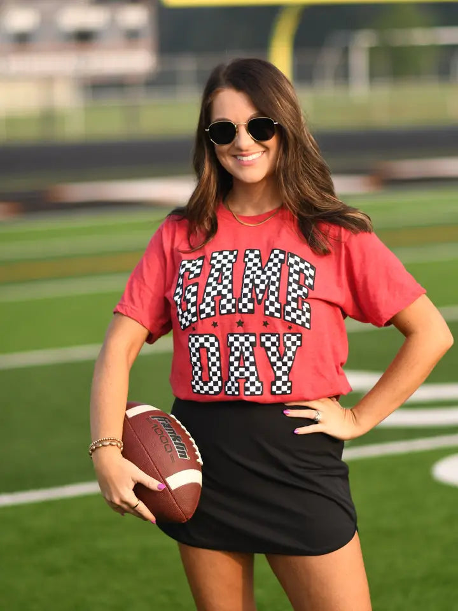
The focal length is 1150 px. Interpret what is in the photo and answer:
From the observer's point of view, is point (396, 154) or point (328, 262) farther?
point (396, 154)

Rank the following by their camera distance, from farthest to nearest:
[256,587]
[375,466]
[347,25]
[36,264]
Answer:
[347,25]
[36,264]
[375,466]
[256,587]

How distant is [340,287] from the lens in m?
2.70

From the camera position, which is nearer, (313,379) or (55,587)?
(313,379)

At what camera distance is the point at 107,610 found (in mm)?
4266

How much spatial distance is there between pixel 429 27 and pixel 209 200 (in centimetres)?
6929

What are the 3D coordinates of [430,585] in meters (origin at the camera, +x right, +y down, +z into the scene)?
(0.76, 1.06, 4.37)

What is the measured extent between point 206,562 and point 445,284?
873 centimetres

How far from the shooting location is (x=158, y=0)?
67.2m

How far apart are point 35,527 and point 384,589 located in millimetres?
1616

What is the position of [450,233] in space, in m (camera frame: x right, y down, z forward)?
(2.88, -0.94, 14.95)

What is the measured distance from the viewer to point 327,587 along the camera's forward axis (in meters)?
2.63

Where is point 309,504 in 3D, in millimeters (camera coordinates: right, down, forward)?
(188, 463, 2686)

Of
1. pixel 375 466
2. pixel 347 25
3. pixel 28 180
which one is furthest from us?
pixel 347 25

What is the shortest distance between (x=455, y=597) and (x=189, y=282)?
2116 millimetres

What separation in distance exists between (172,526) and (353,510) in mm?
438

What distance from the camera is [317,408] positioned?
269 cm

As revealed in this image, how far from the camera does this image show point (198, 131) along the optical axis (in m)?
2.81

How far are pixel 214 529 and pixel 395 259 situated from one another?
0.77 metres

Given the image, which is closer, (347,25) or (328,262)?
(328,262)

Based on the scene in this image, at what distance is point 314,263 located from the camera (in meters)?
2.66

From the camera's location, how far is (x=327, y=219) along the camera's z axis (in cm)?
268

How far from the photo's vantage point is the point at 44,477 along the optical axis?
5.75m
